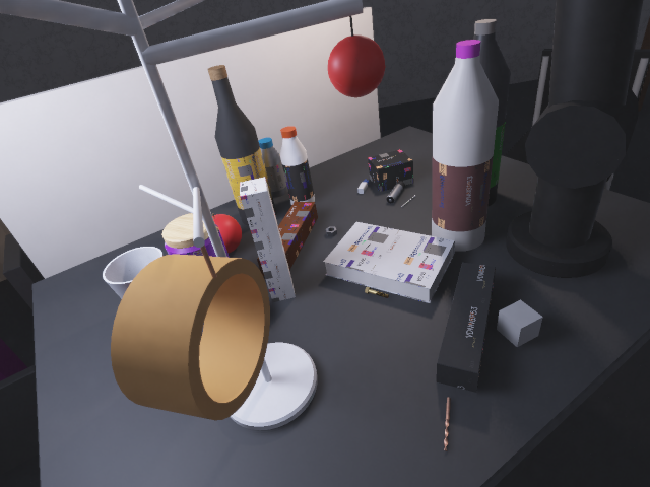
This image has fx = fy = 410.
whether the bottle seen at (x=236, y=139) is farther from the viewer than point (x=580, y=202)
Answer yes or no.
Yes
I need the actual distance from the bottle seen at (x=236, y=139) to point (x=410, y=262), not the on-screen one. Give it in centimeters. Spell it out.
Thirty-seven centimetres
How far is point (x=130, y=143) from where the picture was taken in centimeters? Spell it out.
Ninety-one centimetres
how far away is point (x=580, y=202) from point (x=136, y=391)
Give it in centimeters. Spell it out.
Fifty-seven centimetres
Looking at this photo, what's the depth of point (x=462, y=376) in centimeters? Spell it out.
Forty-six centimetres
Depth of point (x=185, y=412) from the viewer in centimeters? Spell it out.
Twenty-two centimetres
